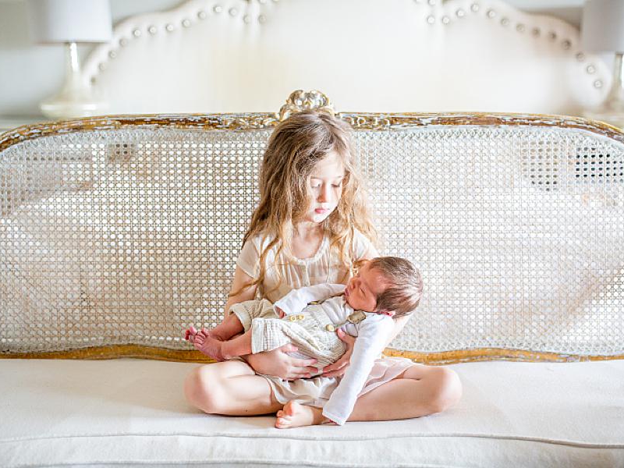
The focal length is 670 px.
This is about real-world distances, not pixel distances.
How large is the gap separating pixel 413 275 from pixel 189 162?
0.67 meters

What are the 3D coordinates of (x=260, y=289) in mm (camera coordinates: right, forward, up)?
(-120, 1571, -131)

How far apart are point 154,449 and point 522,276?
3.30 feet

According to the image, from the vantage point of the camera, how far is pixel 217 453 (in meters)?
1.21

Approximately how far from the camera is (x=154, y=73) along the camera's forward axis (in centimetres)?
337

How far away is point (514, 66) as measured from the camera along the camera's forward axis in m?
3.39

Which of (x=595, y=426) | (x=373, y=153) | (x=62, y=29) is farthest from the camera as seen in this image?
(x=62, y=29)

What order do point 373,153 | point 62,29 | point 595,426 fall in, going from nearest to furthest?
point 595,426, point 373,153, point 62,29

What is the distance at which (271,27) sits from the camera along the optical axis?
334 centimetres

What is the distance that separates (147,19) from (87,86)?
1.50 ft

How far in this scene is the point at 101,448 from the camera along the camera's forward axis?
1227 mm

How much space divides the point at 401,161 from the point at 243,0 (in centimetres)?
198

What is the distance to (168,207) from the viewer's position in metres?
1.71

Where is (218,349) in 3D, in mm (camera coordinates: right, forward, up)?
(-206, 1471, -252)

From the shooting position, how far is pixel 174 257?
1.71 m

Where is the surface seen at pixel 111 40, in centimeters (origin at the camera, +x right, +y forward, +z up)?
(-100, 334, 96)

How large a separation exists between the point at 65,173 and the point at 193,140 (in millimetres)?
342

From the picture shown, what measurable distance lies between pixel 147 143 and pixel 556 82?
2.43m

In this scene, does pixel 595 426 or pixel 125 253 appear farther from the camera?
pixel 125 253

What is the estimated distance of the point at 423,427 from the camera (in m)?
1.29

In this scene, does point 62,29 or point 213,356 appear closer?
point 213,356

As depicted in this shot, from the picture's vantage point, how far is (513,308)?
5.64 feet
